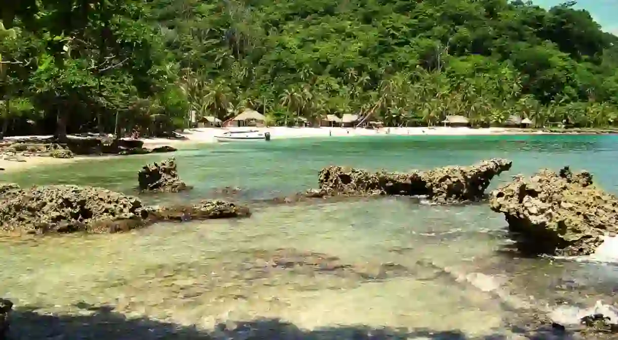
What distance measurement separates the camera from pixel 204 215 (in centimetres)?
1415

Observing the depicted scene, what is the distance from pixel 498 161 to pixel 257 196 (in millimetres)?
7178

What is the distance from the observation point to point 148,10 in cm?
4900

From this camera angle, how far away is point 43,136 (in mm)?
46156

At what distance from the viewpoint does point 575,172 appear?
41.6 feet

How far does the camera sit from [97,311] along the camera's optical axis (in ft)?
23.1

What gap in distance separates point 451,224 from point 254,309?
7358 mm

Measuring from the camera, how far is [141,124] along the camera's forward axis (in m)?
54.9

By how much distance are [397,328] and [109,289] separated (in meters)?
3.82

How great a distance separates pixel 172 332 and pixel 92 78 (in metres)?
33.5

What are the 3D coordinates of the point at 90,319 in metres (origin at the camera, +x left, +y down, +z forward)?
(2.37, 1.62, 6.71)

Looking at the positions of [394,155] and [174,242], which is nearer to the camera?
[174,242]

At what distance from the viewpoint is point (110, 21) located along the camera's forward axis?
15.1 ft

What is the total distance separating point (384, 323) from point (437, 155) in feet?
125

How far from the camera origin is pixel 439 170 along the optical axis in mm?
17609

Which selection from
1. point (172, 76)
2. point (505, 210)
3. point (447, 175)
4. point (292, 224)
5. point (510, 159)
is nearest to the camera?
point (505, 210)

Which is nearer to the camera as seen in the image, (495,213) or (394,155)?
(495,213)

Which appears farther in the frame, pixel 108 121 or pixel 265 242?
pixel 108 121

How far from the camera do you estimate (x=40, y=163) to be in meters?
29.9

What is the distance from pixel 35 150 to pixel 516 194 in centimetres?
2900

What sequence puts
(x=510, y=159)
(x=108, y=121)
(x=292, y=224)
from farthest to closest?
(x=108, y=121) → (x=510, y=159) → (x=292, y=224)

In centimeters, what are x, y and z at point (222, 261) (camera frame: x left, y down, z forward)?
(136, 144, 976)

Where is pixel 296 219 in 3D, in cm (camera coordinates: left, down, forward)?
(29, 114, 1422)
